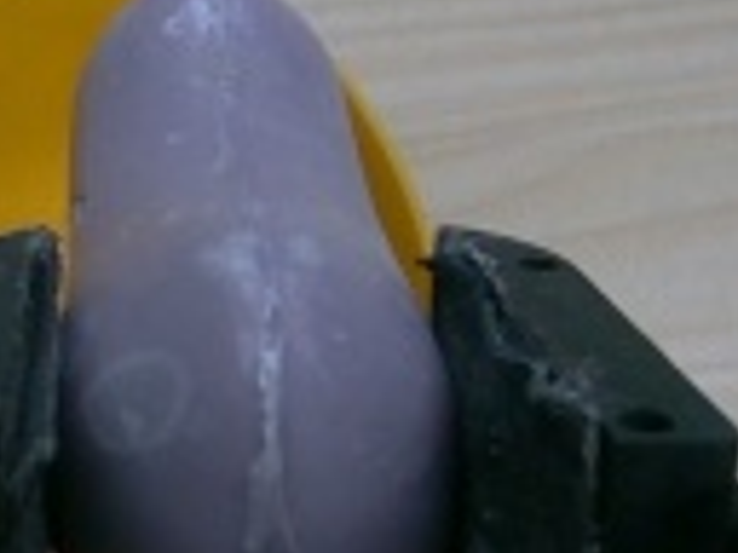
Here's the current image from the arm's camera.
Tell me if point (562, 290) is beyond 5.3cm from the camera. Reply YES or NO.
YES
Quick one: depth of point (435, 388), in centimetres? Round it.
9
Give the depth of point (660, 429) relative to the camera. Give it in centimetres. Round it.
8
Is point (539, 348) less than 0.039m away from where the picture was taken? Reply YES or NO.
NO
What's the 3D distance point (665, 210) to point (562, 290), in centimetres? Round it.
13
